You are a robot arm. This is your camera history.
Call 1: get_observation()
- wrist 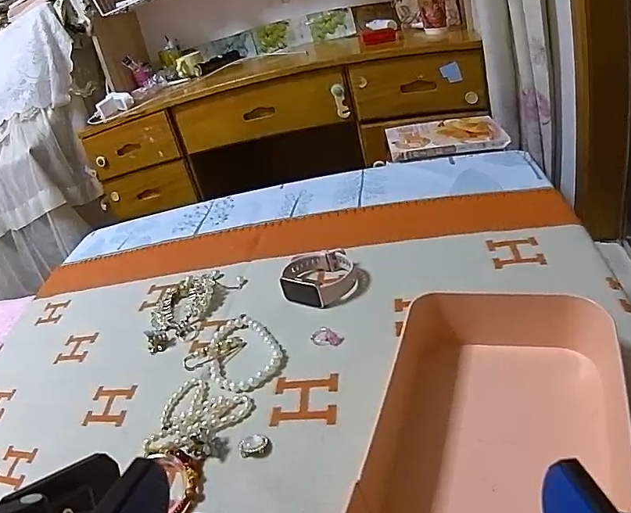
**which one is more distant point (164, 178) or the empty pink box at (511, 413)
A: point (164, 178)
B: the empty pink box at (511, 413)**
A

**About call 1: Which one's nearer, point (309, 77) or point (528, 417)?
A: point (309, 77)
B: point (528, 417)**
B

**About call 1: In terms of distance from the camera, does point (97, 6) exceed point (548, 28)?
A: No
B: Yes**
B

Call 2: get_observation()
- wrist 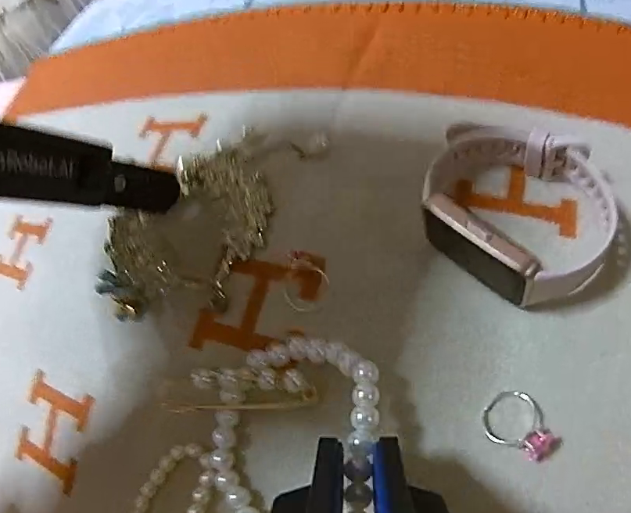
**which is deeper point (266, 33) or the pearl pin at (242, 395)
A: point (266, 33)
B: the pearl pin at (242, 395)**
A

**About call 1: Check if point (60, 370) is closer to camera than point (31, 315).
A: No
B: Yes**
B

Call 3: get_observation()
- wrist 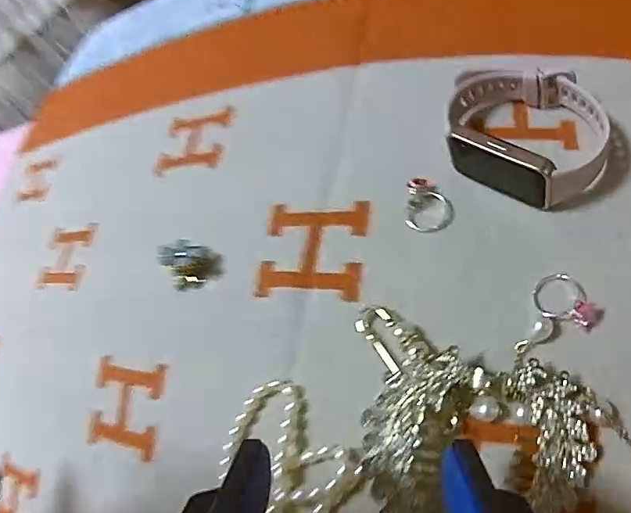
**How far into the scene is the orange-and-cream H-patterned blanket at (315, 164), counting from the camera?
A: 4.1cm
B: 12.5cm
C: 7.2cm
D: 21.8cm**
D

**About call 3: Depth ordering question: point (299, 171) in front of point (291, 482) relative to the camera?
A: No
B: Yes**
A

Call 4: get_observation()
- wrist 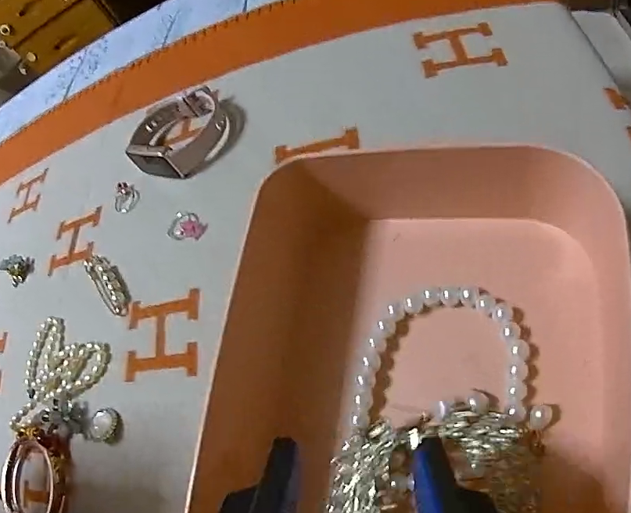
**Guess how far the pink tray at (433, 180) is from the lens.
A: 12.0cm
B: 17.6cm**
B

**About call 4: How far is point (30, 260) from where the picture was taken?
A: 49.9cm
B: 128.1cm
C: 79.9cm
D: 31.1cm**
D

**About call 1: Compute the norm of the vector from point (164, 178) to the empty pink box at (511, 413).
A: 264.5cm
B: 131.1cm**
B

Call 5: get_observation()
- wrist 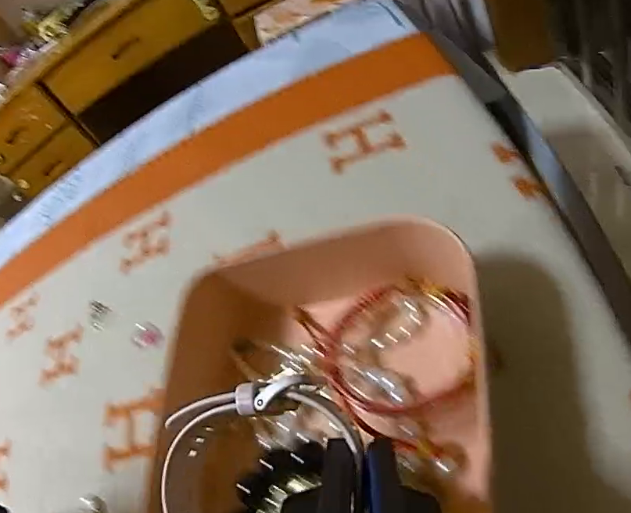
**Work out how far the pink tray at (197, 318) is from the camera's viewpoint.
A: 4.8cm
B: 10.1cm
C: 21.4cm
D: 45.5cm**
C

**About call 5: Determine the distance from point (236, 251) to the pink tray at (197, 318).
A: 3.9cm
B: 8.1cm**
B

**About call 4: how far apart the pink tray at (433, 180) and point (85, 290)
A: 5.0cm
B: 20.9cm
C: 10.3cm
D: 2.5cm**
B

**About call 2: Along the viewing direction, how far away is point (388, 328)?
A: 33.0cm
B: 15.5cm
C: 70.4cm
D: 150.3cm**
B

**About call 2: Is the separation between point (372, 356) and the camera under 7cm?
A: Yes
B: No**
B

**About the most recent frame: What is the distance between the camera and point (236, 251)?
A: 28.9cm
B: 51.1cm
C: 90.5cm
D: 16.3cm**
A

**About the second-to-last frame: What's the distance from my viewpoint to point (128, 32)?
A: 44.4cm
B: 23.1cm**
A

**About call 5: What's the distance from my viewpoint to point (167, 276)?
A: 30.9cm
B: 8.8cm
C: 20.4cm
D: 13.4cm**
A

